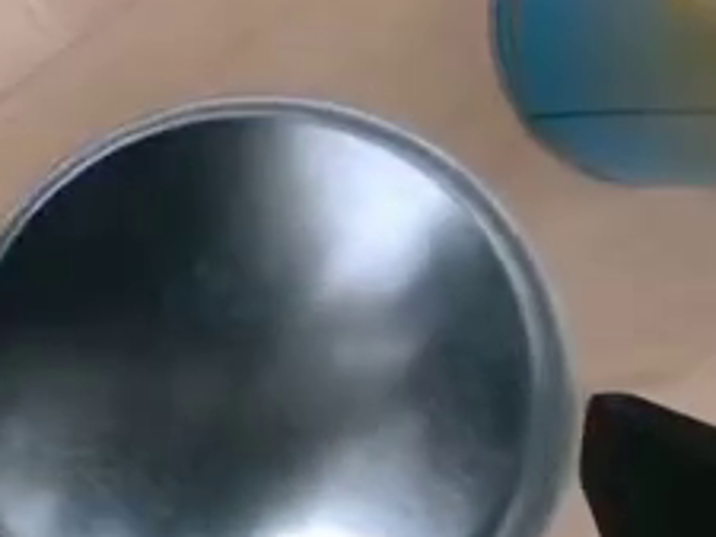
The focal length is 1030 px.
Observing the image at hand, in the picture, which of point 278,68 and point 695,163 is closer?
point 695,163

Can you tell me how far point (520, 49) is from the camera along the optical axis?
19.6 centimetres

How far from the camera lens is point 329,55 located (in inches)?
7.92

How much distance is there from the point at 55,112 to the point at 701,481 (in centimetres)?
13.9

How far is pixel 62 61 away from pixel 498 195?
8.9 cm

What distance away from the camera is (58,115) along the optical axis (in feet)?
0.630

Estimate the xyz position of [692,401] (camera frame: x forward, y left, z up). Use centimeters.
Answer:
(22.6, -6.6, -2.7)

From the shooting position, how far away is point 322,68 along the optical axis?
0.660 feet

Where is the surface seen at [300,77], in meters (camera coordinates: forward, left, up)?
(0.201, 0.012, 0.037)

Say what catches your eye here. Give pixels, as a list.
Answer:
- Corn can (259,392)

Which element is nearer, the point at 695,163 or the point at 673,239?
the point at 695,163

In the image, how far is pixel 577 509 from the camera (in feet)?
0.734

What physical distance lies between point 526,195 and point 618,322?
0.032m

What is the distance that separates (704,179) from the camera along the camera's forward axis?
16.8 cm

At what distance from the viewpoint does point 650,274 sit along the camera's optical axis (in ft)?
0.721

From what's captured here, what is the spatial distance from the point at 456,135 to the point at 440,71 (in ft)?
0.042

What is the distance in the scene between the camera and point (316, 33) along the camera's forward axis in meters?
0.200
